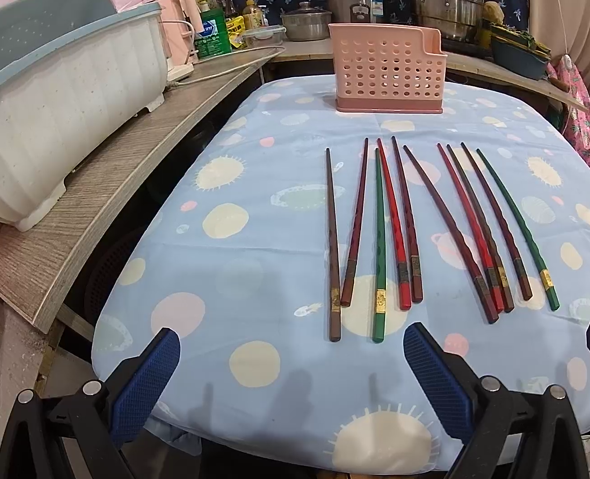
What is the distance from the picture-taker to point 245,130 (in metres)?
0.403

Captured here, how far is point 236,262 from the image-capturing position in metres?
0.235

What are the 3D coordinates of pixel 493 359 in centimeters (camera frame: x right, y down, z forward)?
(14.1, 8.4, 14.5)

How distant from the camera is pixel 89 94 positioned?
0.237m

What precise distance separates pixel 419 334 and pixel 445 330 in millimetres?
95

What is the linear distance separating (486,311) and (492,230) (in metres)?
0.092

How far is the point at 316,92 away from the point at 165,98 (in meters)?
0.286

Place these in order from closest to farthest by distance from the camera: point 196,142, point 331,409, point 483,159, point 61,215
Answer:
point 331,409 < point 61,215 < point 483,159 < point 196,142

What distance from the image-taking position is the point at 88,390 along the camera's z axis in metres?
0.058

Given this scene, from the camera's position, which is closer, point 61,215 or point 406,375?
point 406,375

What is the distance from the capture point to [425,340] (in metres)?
0.093

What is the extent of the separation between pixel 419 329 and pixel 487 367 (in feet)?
0.347

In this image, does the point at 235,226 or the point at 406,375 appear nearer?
the point at 406,375

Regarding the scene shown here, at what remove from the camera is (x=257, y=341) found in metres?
0.185

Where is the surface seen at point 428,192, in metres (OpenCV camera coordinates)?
(0.139, -0.049, 0.262)

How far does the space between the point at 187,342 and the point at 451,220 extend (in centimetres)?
24.8

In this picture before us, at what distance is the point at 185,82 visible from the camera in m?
0.461

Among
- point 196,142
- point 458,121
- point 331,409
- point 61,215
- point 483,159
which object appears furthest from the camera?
point 196,142

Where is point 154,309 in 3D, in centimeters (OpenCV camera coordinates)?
(-12.0, 6.0, 21.1)

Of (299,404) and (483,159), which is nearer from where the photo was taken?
(299,404)

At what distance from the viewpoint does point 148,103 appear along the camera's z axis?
37.1 centimetres

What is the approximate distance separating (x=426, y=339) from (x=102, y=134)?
40.5 centimetres

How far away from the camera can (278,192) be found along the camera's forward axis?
0.951ft
